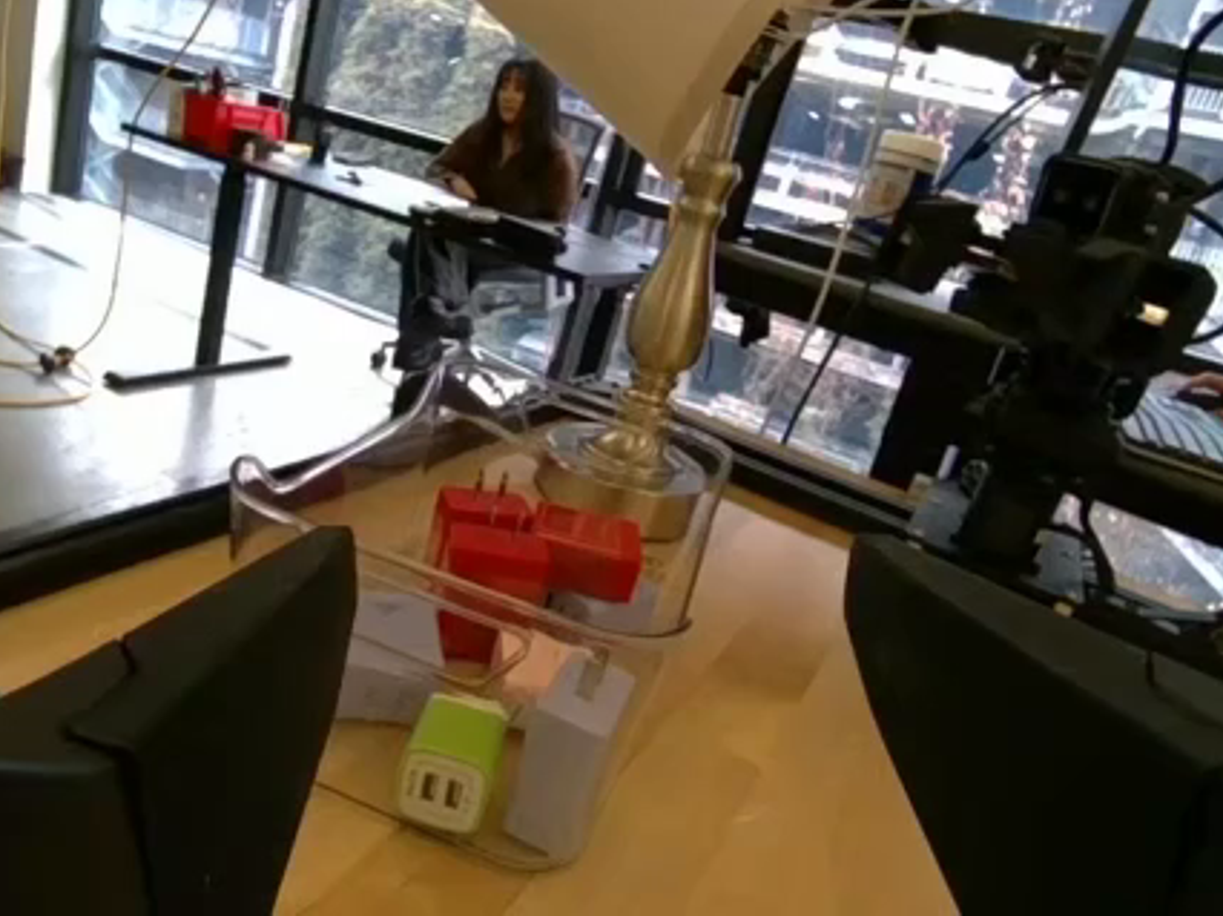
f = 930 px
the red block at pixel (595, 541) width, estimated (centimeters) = 4.7
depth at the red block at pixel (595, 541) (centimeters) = 46.1
